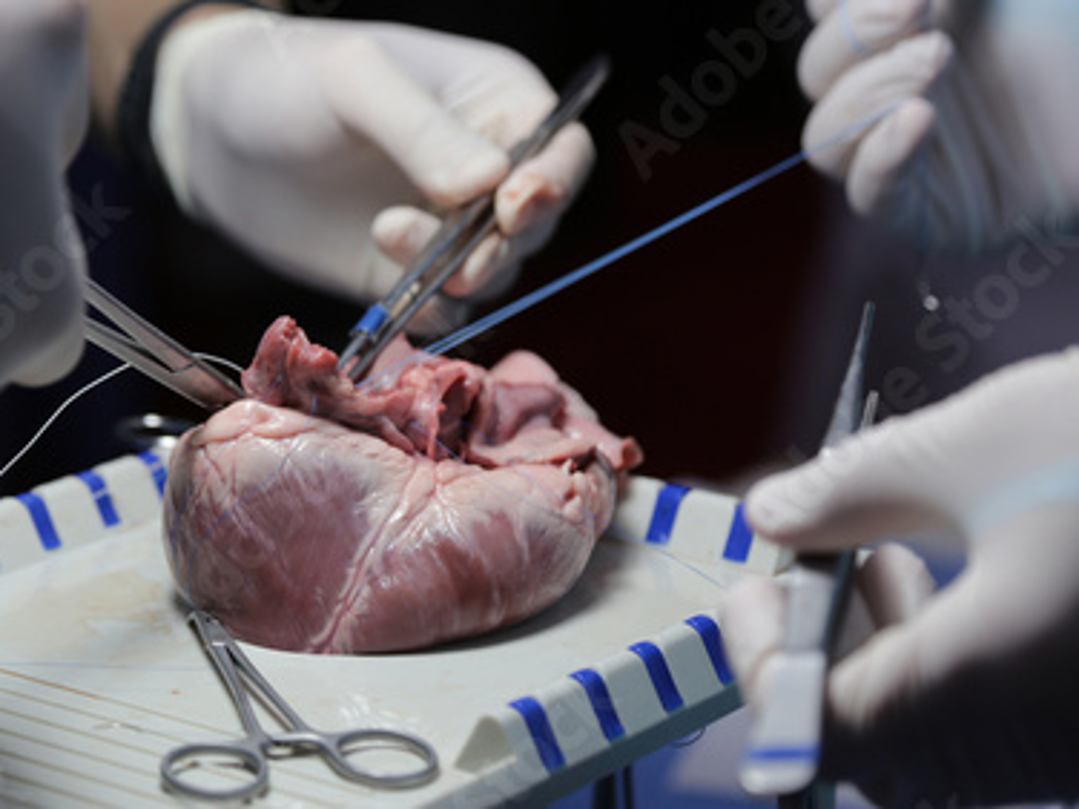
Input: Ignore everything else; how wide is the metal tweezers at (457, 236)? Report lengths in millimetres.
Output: Approx. 13mm.
